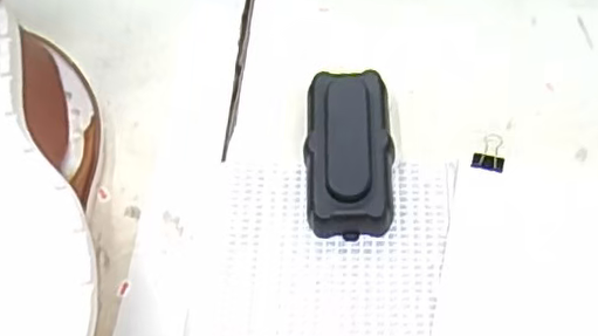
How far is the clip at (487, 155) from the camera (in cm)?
43.2
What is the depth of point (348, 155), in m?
0.412
